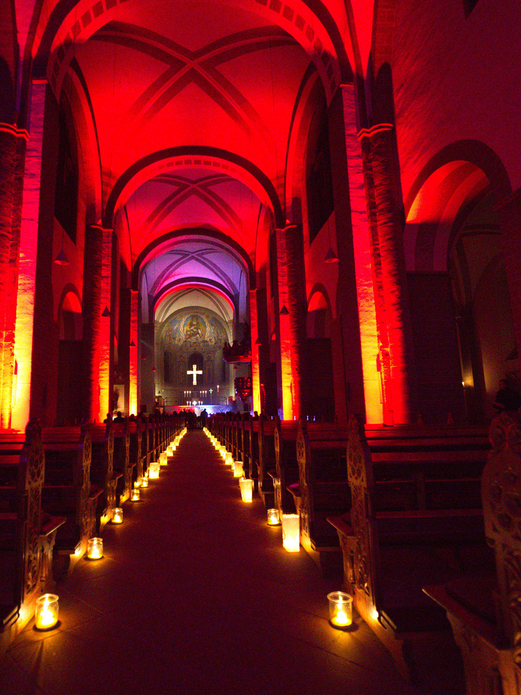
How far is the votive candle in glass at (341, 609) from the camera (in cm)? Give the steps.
Opposite edges: (340, 591), (340, 627)
Real size ≈ 15.7 cm
Apparent size = 627 − 591 = 36 px
Focal length ≈ 440 px
Depth = focal length × real size ÷ apparent size = 440 × 15.7 ÷ 36 = 191.9 cm
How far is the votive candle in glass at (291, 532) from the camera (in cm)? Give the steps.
Opposite edges: (290, 513), (290, 551)
Real size ≈ 25.1 cm
Apparent size = 551 − 513 = 38 px
Depth = focal length × real size ÷ apparent size = 440 × 25.1 ÷ 38 = 290.6 cm
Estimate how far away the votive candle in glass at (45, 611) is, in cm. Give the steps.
Opposite edges: (47, 593), (46, 630)
Real size ≈ 15.8 cm
Apparent size = √((47 − 46)² + (630 − 593)²) = 37 px
Depth = focal length × real size ÷ apparent size = 440 × 15.8 ÷ 37 = 187.9 cm
